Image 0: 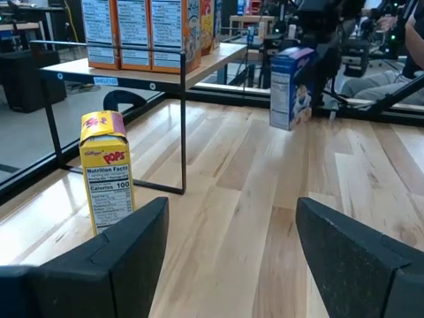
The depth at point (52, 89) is 337 cm.
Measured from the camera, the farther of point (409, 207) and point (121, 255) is point (409, 207).
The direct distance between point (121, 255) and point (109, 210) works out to 22 cm.
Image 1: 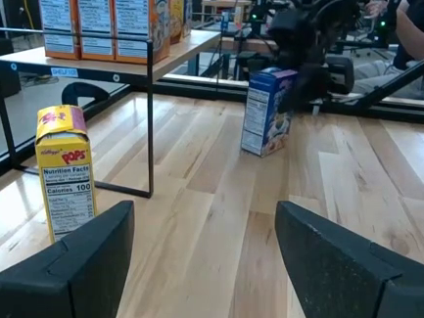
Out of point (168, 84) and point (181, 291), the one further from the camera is point (168, 84).
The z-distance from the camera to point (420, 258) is 33 cm.
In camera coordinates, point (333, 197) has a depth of 41 cm.
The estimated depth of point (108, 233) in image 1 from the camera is 8 cm.
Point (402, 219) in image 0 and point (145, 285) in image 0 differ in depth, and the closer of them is point (145, 285) in image 0.
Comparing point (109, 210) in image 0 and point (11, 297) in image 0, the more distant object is point (109, 210) in image 0.
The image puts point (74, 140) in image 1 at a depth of 23 cm.
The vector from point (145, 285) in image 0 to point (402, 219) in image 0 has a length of 37 cm.
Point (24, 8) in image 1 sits 342 cm from the camera.
